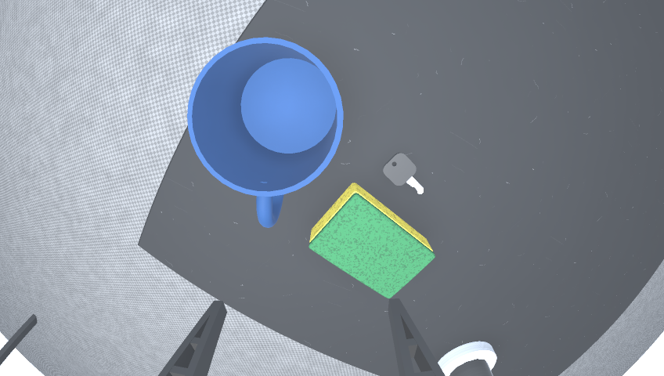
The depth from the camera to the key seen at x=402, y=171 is 245 millimeters.
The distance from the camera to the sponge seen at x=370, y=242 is 236 millimeters.
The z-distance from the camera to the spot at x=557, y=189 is 252 millimeters.
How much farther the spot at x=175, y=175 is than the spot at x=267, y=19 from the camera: 46 millimeters.
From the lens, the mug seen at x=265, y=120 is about 230 millimeters away.
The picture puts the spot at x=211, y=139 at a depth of 165 millimeters.
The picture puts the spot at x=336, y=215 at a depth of 229 millimeters.
